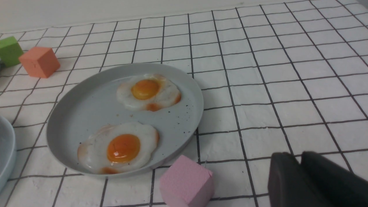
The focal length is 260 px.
> The grey speckled plate seen at (86, 109) closer than 0.2 m to the lens? Return a boolean.
false
> The pink block seen at (187, 182) closer than 0.09 m to the lens? Return a boolean.
false
> The surface at (50, 73) closer than 0.3 m to the lens? Return a boolean.
false
> The surface at (190, 132) closer than 0.7 m to the lens? Return a boolean.
true
> The surface at (160, 40) closer than 0.7 m to the lens? Return a boolean.
true
> The surface at (262, 127) closer than 0.14 m to the lens? Return a boolean.
false
> Looking at this photo, what's the depth of the surface at (244, 14)?
0.503 m.
